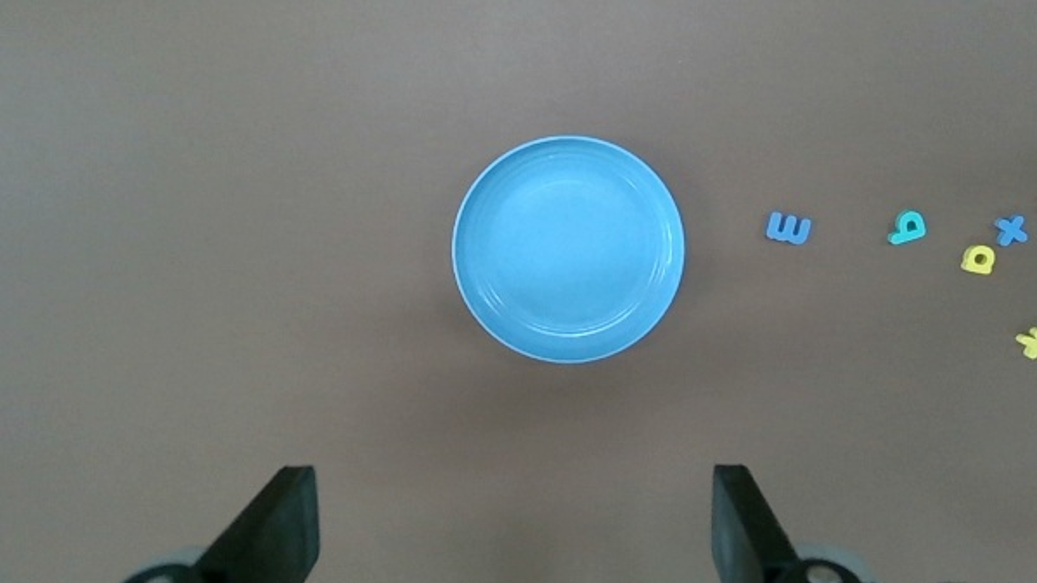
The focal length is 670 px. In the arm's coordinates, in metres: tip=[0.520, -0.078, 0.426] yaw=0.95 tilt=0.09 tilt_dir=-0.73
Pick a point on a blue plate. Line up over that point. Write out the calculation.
Blue plate: at (566, 229)
Going straight down, the gripper lands at: (552, 212)
Error right in the picture ~ 0.012 m
Error up in the picture ~ -0.016 m
Picture right, in the arm's axes = (cos(yaw), sin(yaw)) = (cos(0.95), sin(0.95)) = (0.582, 0.813)
Picture up, in the arm's axes = (-sin(yaw), cos(yaw)) = (-0.813, 0.582)
Move = error right * picture right + error up * picture up = 0.012 * (0.582, 0.813) + (-0.016) * (-0.813, 0.582) = (0.020, 0.000) m
New position = tip + move = (0.520, -0.078) + (0.020, 0.000) = (0.540, -0.078) m
Length of the move = sqrt(0.020**2 + 0.000**2) = 0.02000 m
Lined up before moving (within 0.02 m)? 0.02000 >= 0.02, so no
